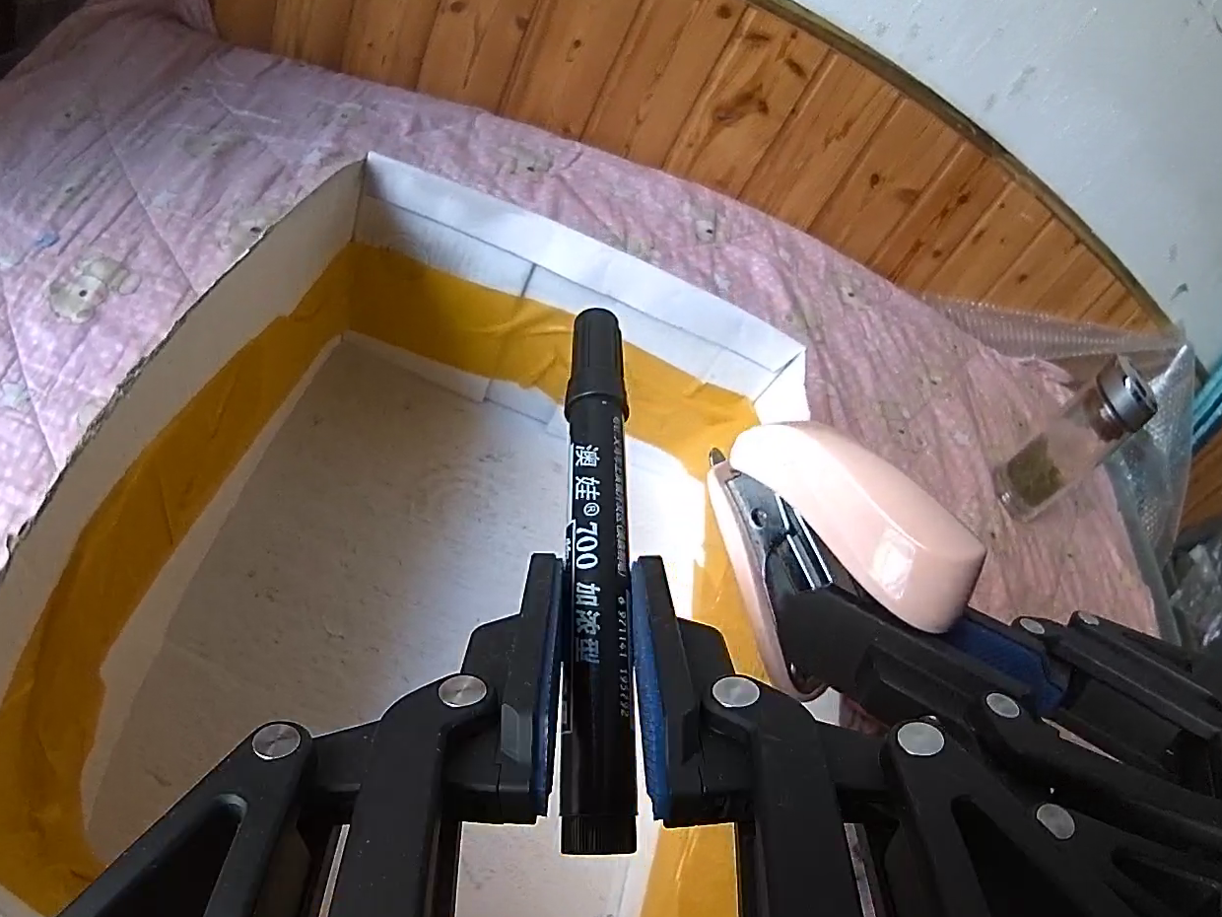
Query: What's the actual width across the black marker? I need it in mm.
Result: roughly 13 mm
Query: How far is the black marker from me, looking through this camera? I need it in mm.
Result: roughly 127 mm
